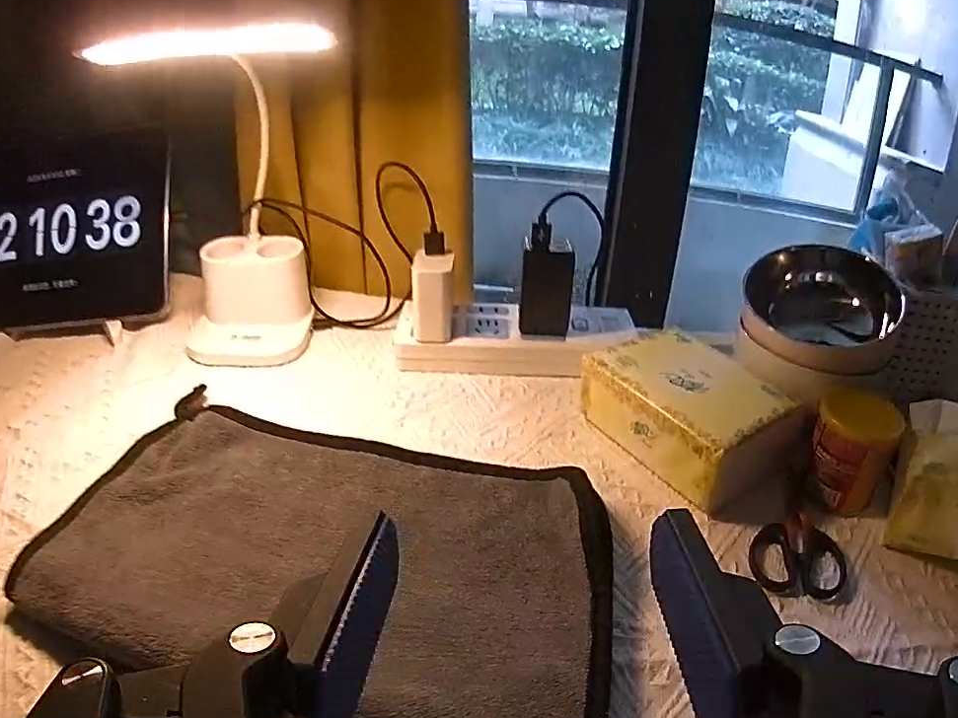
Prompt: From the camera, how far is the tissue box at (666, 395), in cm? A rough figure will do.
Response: 35cm

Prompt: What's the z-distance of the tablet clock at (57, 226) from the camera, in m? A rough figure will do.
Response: 0.43m

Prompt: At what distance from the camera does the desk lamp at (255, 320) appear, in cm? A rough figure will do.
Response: 47cm

